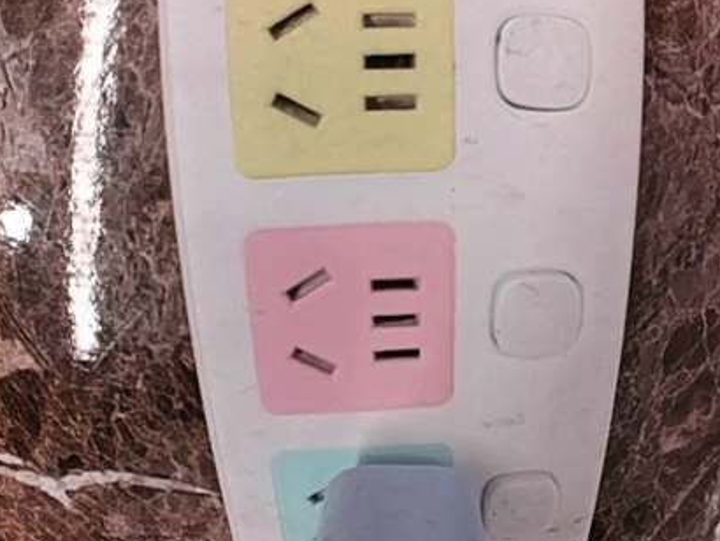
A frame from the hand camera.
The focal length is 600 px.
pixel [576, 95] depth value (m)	0.09
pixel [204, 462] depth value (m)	0.14
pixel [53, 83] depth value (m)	0.11
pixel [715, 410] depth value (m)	0.14
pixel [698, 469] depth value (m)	0.15
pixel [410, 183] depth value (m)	0.09
